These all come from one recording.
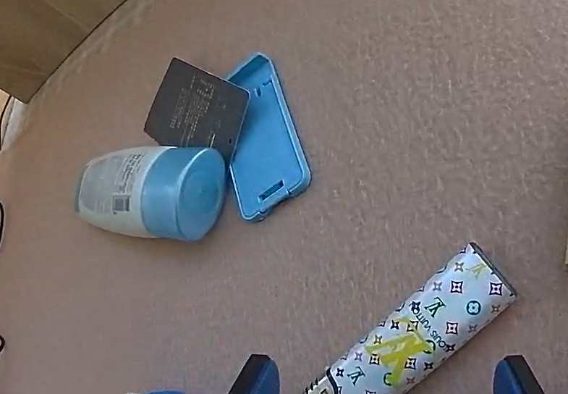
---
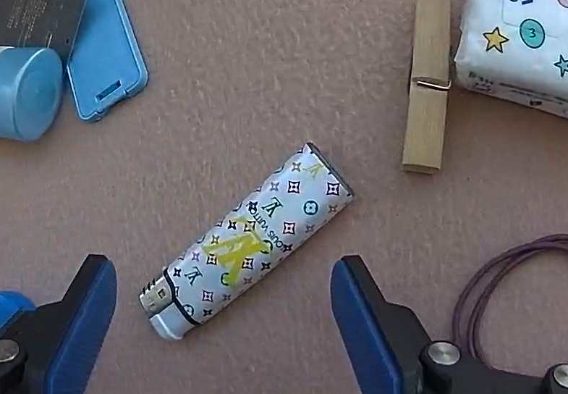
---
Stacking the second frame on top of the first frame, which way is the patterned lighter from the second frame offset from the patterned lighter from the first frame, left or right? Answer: Left.
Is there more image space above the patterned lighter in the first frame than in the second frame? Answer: Yes.
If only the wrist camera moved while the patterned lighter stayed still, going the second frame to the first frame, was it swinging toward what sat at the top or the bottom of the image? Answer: The top.
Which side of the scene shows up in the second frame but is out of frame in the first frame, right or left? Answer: Right.
